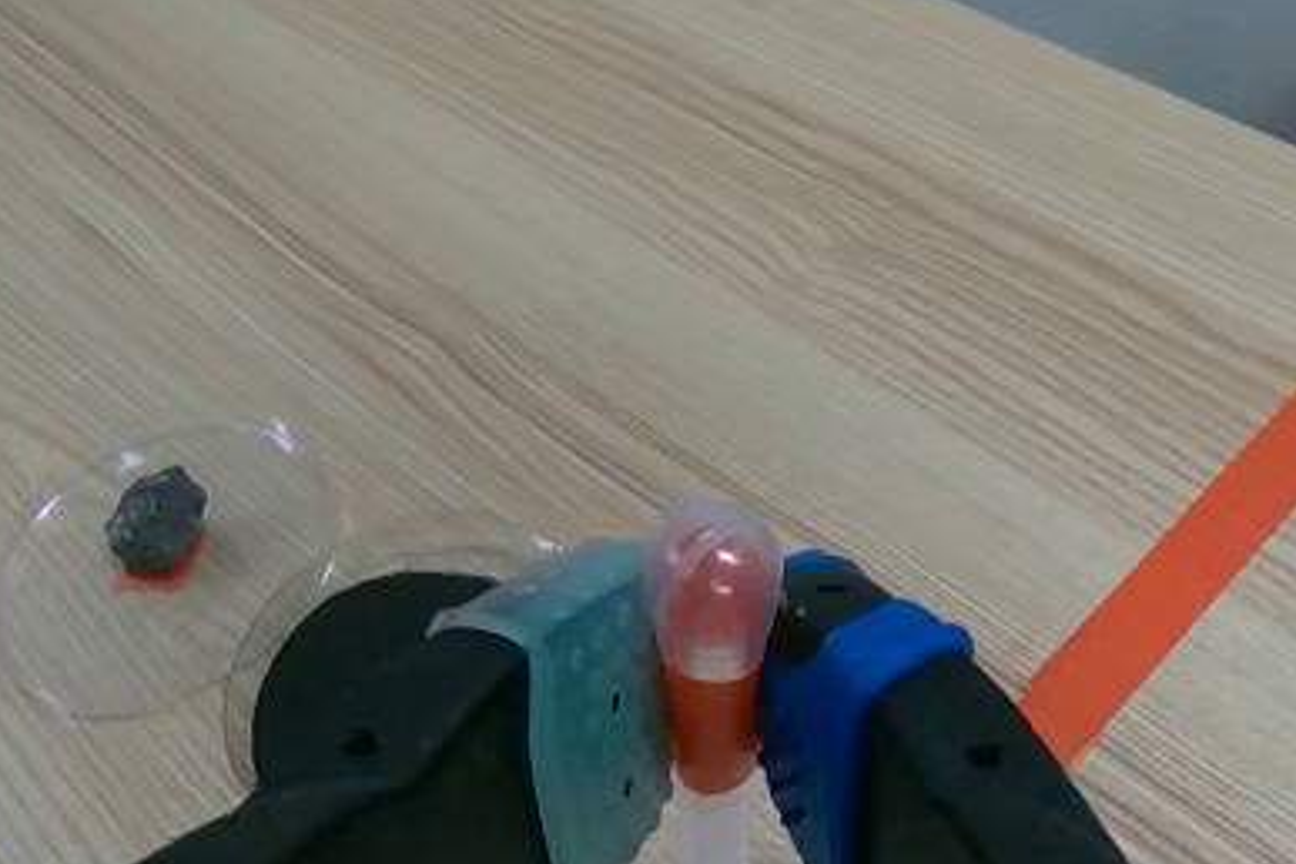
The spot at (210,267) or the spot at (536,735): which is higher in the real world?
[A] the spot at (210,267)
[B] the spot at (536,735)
B
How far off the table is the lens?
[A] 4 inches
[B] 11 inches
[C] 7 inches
B
